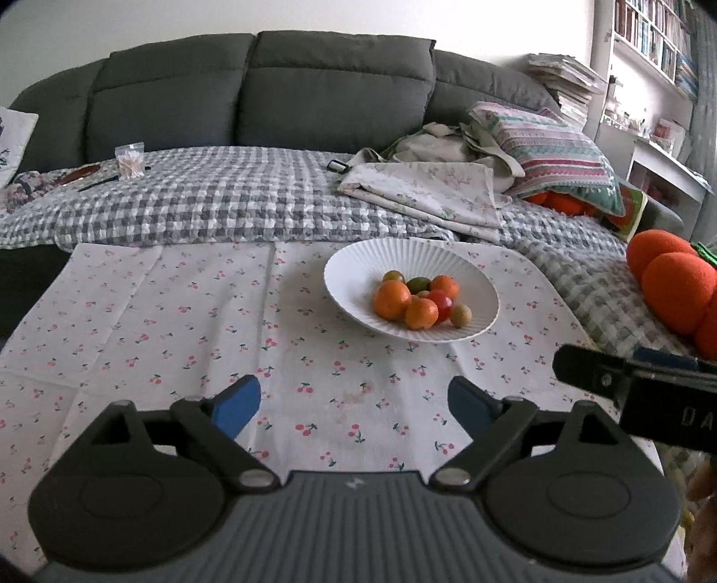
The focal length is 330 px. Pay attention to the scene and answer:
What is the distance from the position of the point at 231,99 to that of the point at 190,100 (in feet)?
0.460

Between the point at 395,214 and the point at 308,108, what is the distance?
0.564m

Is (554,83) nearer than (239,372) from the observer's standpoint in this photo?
No

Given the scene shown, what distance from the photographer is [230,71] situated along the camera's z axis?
2.737ft

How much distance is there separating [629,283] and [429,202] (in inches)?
15.70

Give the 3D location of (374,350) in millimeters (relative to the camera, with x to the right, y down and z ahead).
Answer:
(22, 53, 356)

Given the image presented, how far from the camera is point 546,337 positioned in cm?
38.4

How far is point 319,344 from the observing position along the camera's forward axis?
1.176ft

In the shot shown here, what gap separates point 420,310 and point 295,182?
397 millimetres

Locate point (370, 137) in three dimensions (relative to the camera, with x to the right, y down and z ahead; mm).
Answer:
(47, -486, 910)

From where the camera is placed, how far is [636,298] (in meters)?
0.380

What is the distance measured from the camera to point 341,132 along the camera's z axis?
903mm

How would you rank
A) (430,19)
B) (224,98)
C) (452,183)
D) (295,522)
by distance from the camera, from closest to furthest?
(295,522) → (452,183) → (224,98) → (430,19)

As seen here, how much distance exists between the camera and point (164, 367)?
0.303m

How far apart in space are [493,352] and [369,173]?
0.468 meters

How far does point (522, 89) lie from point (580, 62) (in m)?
0.314

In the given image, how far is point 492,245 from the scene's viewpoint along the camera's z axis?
567 millimetres

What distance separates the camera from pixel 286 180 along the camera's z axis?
0.613 meters

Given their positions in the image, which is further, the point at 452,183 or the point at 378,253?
the point at 452,183

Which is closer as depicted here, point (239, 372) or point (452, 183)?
point (239, 372)

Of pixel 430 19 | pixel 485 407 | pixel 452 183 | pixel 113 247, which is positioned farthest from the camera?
pixel 430 19

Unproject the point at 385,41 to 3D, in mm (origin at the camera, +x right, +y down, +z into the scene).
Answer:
(103, -856, 855)

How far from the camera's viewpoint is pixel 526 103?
933 mm
